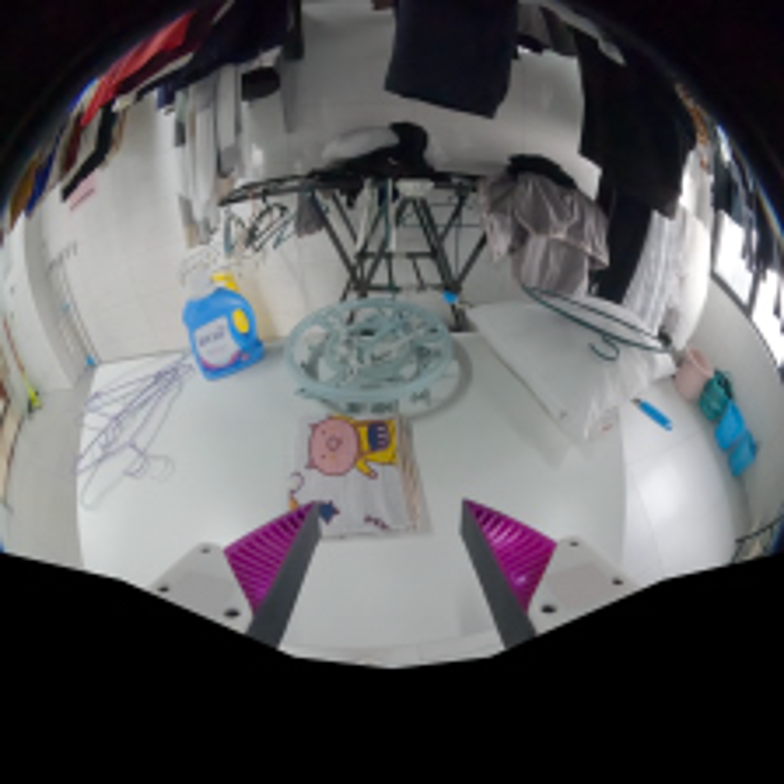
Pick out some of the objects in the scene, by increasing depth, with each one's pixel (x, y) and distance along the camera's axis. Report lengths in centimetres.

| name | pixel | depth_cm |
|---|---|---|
| folded cartoon pig shirt | [358, 474] | 43.0 |
| white pillow | [551, 355] | 48.4 |
| blue detergent bottle | [218, 320] | 51.2 |
| gray garment | [551, 236] | 87.7 |
| white pillow | [369, 138] | 87.7 |
| black pants | [614, 271] | 103.2 |
| gray garment | [309, 218] | 109.0 |
| black metal drying rack | [358, 267] | 131.2 |

